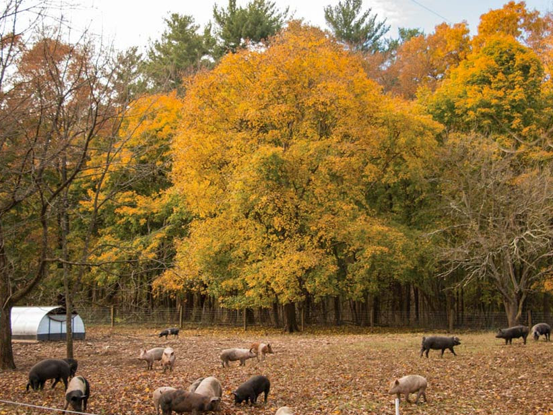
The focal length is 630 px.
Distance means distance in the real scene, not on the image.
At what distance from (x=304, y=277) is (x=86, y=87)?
674 inches

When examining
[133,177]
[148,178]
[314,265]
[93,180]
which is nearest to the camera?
[133,177]

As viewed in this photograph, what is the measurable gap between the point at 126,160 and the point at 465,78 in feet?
71.0

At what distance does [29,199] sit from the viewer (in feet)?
58.3

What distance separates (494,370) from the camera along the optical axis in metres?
14.0

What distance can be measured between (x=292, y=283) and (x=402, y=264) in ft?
17.8

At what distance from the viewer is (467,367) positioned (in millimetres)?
14540

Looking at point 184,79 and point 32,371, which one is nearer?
point 32,371

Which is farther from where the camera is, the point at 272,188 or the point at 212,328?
the point at 212,328

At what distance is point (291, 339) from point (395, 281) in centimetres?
1271

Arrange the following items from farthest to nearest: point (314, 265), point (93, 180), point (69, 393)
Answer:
point (314, 265), point (93, 180), point (69, 393)

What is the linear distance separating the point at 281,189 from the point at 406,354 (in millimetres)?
12345

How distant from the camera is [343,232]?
27.6 m

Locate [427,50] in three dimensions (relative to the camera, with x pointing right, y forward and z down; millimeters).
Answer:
(10290, 42498, -10677)

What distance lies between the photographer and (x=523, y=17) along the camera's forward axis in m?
37.4

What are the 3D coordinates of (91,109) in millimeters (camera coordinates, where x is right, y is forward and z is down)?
(-3480, 11944, -1843)

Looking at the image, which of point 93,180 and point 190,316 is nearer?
point 93,180

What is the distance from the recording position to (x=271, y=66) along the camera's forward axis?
92.9 feet

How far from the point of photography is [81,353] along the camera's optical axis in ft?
66.2

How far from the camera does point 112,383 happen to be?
44.7ft

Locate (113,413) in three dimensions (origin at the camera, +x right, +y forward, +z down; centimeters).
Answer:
(-277, 1072, 350)

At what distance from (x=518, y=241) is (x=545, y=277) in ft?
12.9

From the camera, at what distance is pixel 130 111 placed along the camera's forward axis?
16.9 meters
